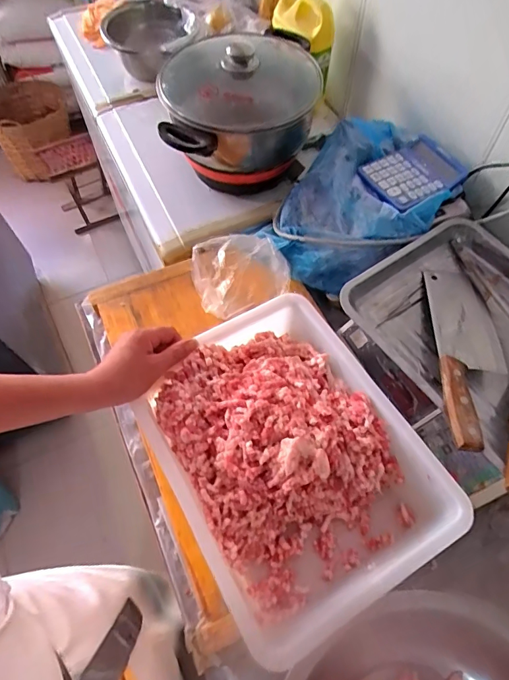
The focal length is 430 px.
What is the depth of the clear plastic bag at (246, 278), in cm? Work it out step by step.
Opposite edges: (196, 291), (284, 257)
Physical size ~ 16.0 cm
Size in pixels = sqrt((284 - 196)**2 + (291 - 257)**2) = 94 px
Depth = focal length * physical size / size in pixels = 430 * 16.0 / 94 = 73.2 cm
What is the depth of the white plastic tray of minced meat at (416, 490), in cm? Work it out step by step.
Opposite edges: (196, 336), (390, 591)
Physical size ~ 41.6 cm
Size in pixels = sqrt((390 - 196)**2 + (591 - 336)**2) = 320 px
Depth = focal length * physical size / size in pixels = 430 * 41.6 / 320 = 55.9 cm
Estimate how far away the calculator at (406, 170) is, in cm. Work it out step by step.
Opposite edges: (381, 199), (457, 161)
Physical size ~ 14.2 cm
Size in pixels = sqrt((457 - 381)**2 + (199 - 161)**2) = 85 px
Depth = focal length * physical size / size in pixels = 430 * 14.2 / 85 = 71.8 cm
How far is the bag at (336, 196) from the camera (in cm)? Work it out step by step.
Opposite edges: (409, 135), (291, 275)
Physical size ~ 32.5 cm
Size in pixels = sqrt((409 - 291)**2 + (275 - 135)**2) = 183 px
Depth = focal length * physical size / size in pixels = 430 * 32.5 / 183 = 76.4 cm
